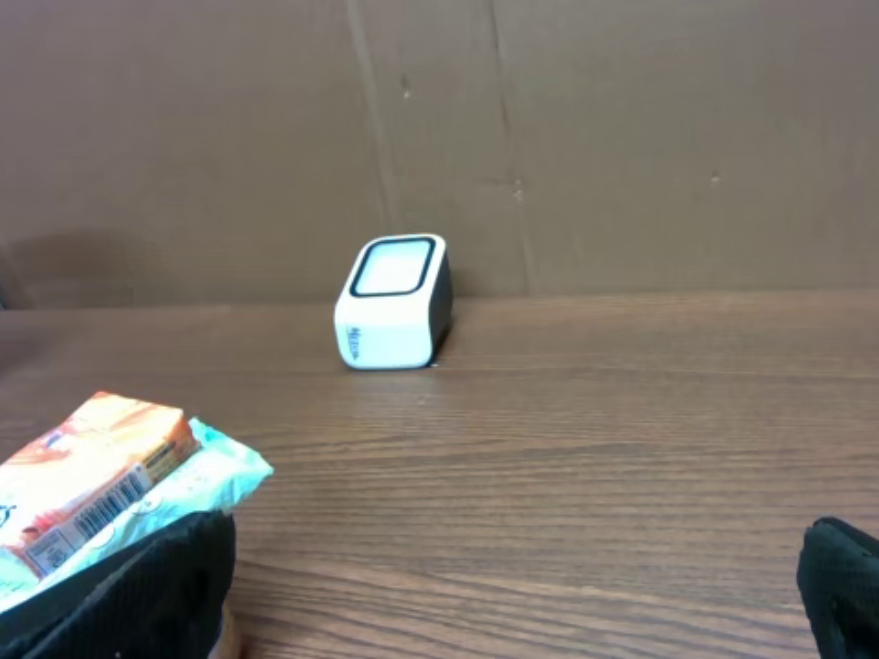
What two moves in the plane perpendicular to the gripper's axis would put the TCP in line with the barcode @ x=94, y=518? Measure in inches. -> It's 6.0 inches to the left and 3.1 inches down.
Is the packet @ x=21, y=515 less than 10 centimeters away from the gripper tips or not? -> Nope
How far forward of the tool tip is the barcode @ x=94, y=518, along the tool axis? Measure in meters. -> 0.091 meters more.
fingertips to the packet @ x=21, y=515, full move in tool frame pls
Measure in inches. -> The TCP reaches the packet @ x=21, y=515 after a tool-frame translation of 6.9 inches to the left, 2.9 inches down and 3.4 inches forward.
